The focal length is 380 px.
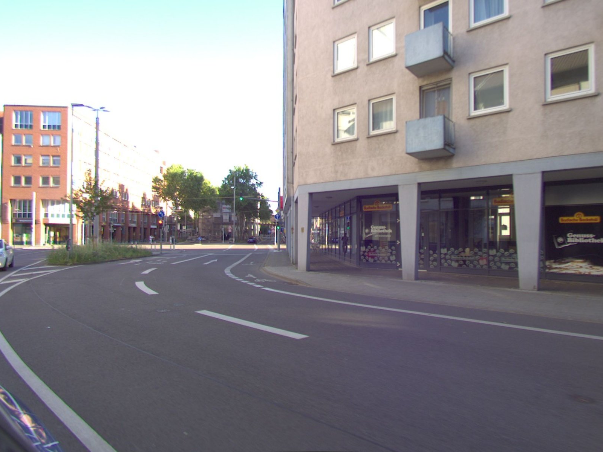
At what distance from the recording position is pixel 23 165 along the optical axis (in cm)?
6322

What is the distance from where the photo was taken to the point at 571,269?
12354 mm

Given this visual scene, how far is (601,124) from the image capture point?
9556mm

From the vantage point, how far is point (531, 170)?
10.6 meters

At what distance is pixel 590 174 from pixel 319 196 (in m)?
10.7

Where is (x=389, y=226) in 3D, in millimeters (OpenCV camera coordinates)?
(4636, 18, 19419)

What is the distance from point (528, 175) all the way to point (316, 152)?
821cm

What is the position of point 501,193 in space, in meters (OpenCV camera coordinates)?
(8.80, -1.37, 16.12)

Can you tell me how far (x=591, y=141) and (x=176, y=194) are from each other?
244ft

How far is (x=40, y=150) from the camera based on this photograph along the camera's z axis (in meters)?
63.2

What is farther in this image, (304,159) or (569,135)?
(304,159)

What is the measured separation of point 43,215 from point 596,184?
73248mm

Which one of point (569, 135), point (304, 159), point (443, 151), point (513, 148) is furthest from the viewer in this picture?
point (304, 159)

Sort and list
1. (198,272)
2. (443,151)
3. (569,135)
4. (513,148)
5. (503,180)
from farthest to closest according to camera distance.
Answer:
(198,272), (503,180), (443,151), (513,148), (569,135)

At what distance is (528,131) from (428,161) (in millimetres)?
3107

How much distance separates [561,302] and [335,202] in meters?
13.8

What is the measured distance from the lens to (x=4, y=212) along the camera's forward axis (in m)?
62.6

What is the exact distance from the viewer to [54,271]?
17.8 meters

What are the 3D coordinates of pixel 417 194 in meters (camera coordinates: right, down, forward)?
(4.09, -1.09, 13.03)

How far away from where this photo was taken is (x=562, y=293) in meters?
9.75

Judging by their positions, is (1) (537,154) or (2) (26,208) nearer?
(1) (537,154)

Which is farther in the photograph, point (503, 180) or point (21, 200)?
point (21, 200)

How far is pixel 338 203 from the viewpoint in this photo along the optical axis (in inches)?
875
